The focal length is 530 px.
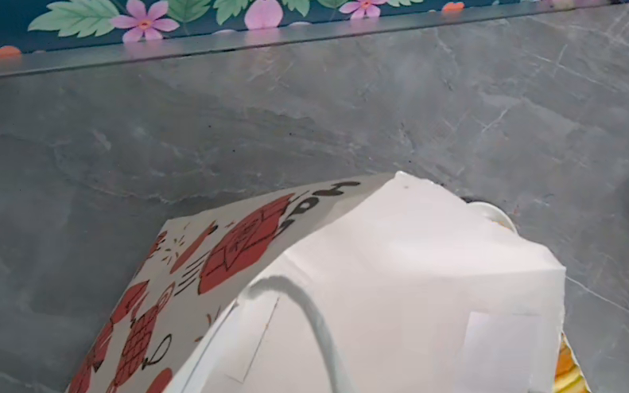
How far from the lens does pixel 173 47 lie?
0.567m

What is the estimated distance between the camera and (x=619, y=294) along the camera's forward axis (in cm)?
51.8

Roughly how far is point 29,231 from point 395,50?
1.305 feet

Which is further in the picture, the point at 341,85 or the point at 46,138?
the point at 341,85

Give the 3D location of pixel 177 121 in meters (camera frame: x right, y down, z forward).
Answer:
(-0.126, -0.068, 0.522)

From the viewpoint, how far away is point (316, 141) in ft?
1.759

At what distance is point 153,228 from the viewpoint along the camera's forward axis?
0.474 metres

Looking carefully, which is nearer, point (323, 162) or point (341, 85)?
point (323, 162)

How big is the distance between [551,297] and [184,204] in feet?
1.106

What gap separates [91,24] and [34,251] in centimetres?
21.5

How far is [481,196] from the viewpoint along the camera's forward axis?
54.0 cm

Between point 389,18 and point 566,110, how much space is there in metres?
0.240

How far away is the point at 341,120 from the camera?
1.812ft

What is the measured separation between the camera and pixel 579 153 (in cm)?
58.7

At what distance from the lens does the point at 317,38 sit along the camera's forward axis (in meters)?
0.608

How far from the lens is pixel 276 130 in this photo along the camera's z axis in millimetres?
534

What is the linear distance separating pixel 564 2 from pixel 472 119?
28.7 centimetres

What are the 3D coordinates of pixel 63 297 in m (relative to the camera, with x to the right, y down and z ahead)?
(-0.190, 0.071, 0.441)

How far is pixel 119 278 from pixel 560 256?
0.412 m

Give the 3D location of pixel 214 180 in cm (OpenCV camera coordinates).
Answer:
(-8.8, -1.5, 50.1)

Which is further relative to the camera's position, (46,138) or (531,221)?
(531,221)
